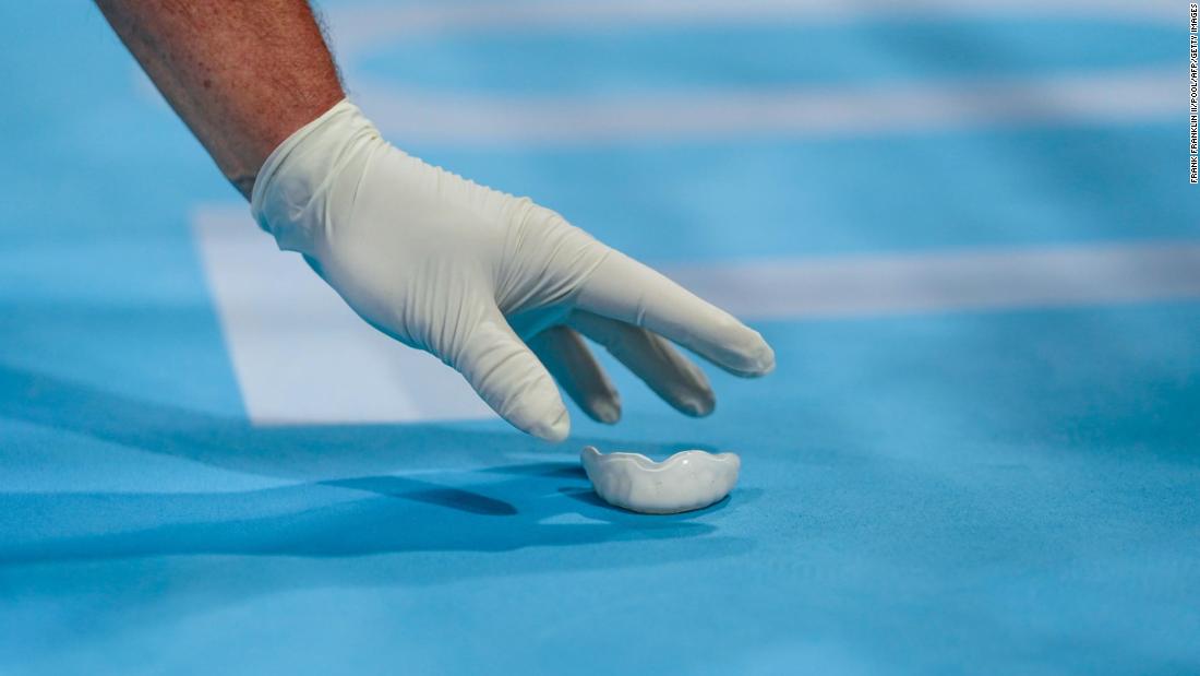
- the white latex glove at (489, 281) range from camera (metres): 0.862
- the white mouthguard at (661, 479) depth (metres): 0.857
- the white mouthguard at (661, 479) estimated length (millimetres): 60
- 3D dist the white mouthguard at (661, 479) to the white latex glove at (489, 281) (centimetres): 10.6
